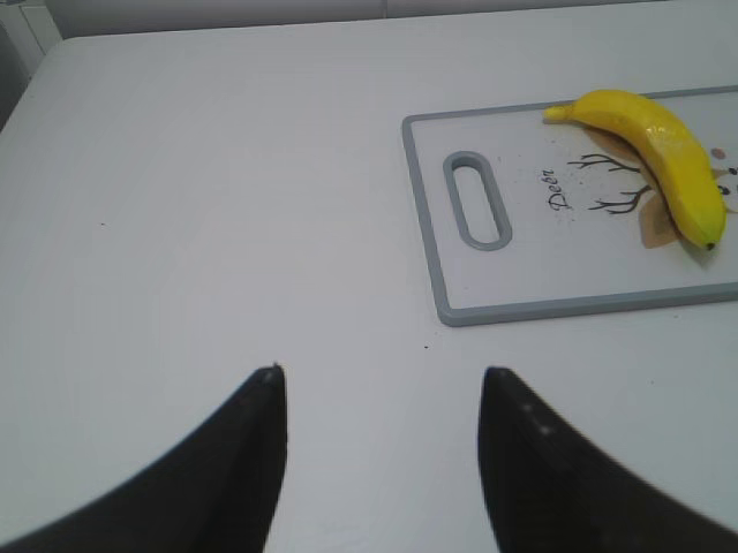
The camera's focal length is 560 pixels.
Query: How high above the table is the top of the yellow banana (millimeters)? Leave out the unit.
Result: 39
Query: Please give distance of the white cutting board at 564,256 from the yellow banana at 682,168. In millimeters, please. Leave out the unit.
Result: 111
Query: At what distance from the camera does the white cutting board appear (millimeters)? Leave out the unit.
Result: 414
